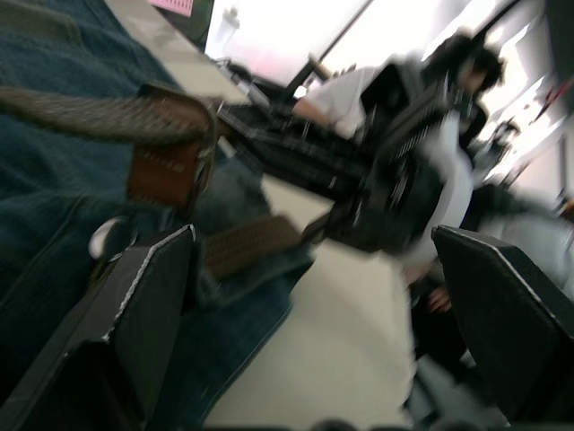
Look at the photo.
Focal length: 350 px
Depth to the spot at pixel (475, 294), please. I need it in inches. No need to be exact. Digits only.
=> 3
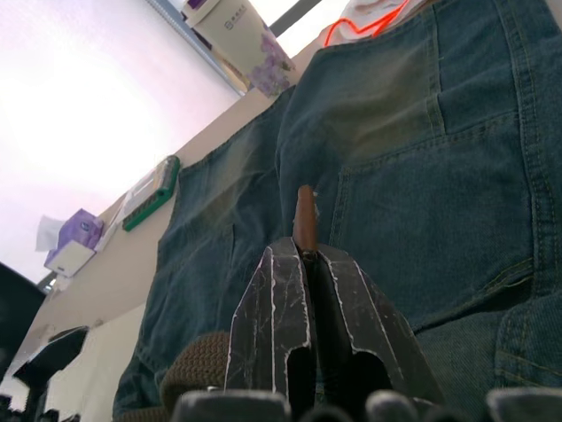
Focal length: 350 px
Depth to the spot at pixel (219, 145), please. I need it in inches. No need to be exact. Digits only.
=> 23
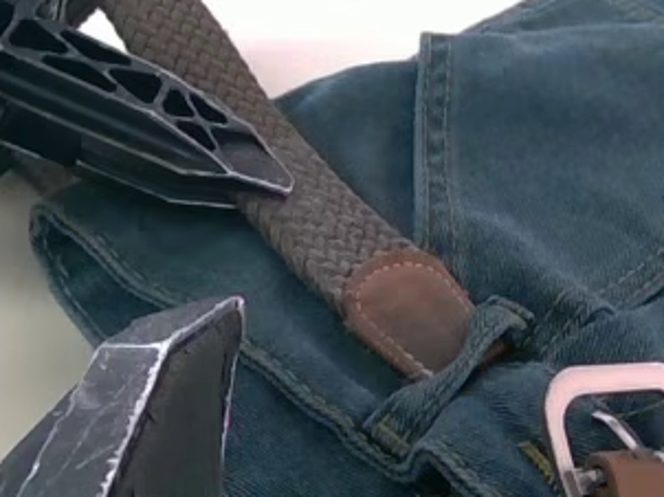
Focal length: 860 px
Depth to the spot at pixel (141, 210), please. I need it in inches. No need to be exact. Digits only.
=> 9
